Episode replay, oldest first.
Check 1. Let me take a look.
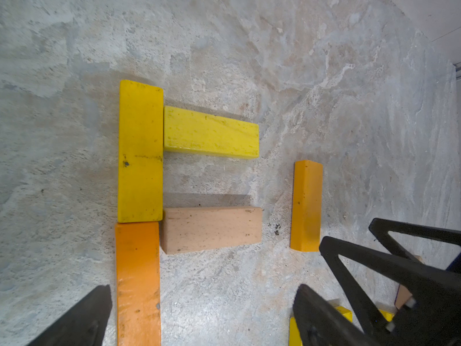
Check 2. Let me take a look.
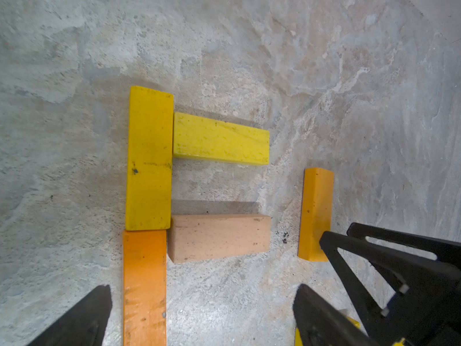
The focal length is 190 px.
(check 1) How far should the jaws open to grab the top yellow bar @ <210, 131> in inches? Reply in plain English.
A grasp on the top yellow bar @ <210, 131> requires a jaw opening of about 1.2 inches.

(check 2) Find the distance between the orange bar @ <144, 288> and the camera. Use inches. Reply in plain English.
The camera's distance to the orange bar @ <144, 288> comes out to 5.0 inches.

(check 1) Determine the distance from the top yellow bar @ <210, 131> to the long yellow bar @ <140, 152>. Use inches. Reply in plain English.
A string stretched from the top yellow bar @ <210, 131> to the long yellow bar @ <140, 152> would measure 2.2 inches.

